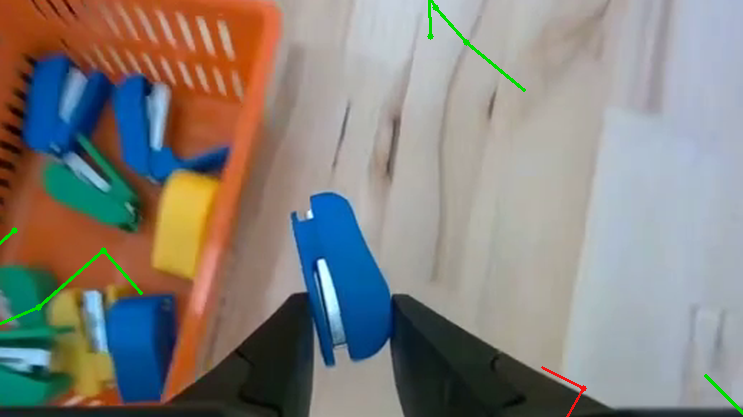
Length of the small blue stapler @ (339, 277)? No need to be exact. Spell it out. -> Four centimetres
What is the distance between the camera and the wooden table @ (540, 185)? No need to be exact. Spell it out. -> Eighteen centimetres
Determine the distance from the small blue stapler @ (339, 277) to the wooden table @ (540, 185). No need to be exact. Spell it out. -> Twelve centimetres
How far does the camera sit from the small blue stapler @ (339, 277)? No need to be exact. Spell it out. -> Eleven centimetres
